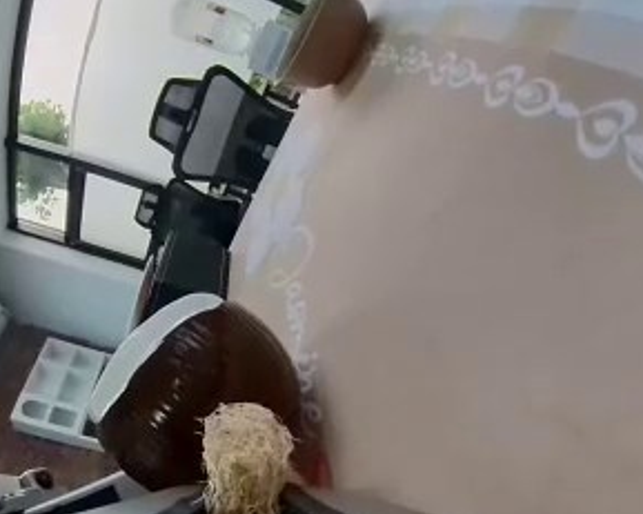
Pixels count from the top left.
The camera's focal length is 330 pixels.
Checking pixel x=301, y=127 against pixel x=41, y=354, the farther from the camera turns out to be pixel x=41, y=354.
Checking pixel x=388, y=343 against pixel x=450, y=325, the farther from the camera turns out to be pixel x=388, y=343.
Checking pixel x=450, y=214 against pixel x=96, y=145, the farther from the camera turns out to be pixel x=96, y=145.
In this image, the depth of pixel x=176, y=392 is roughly 12 centimeters.
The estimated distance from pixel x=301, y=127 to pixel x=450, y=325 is 32 centimeters.
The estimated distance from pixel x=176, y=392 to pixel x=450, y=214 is 13 centimeters.
